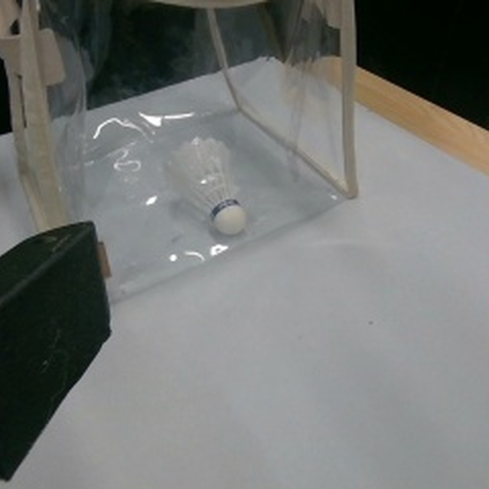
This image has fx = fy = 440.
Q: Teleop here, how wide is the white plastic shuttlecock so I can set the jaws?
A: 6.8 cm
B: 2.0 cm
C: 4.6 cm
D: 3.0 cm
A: C
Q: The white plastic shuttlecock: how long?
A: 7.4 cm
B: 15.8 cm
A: A
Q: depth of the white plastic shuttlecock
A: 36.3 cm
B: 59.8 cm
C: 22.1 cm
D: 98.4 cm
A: A
